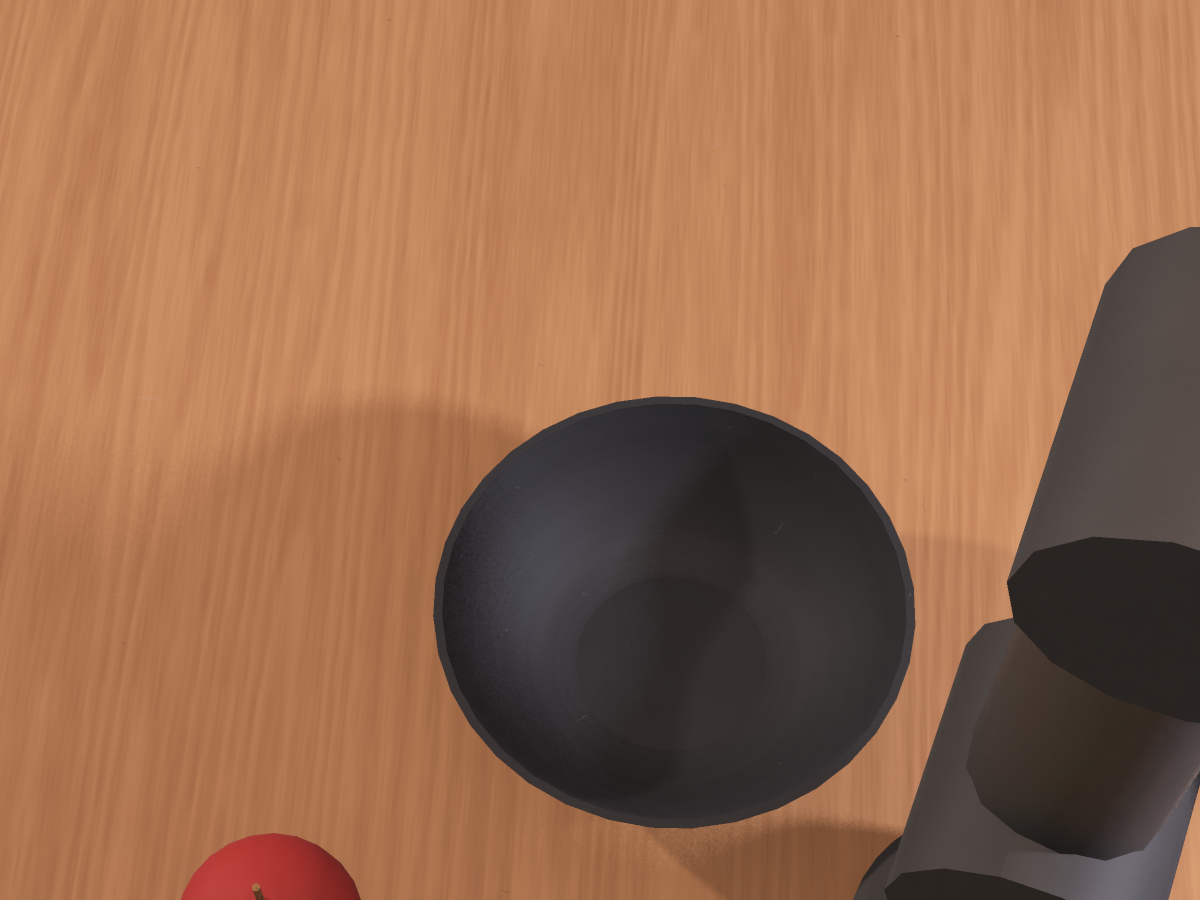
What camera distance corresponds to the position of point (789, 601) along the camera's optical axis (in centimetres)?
88.7

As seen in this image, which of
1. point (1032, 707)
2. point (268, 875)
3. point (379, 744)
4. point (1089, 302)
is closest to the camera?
point (1032, 707)

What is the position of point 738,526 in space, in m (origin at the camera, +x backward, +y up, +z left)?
(-0.896, -0.027, -0.050)

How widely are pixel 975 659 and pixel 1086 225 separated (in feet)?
1.071

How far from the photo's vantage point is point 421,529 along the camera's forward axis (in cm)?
91.2

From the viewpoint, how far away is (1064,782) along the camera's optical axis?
24.24 inches

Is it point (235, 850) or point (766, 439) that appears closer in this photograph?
point (235, 850)

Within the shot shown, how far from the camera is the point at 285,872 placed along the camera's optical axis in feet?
2.588

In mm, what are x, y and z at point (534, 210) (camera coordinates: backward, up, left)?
(-983, 94, 26)

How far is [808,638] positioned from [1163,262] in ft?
1.212

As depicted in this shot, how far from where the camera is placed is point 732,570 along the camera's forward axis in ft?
2.942

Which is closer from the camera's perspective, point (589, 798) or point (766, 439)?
point (589, 798)

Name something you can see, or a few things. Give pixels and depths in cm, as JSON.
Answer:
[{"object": "bowl", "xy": [674, 612], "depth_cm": 89.0}]

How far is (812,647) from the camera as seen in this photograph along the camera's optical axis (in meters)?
0.876

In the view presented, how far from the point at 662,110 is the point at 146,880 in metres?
0.371

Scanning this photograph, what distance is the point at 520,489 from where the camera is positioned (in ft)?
2.873

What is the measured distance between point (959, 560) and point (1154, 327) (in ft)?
1.293

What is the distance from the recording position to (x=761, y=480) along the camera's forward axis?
0.888 metres
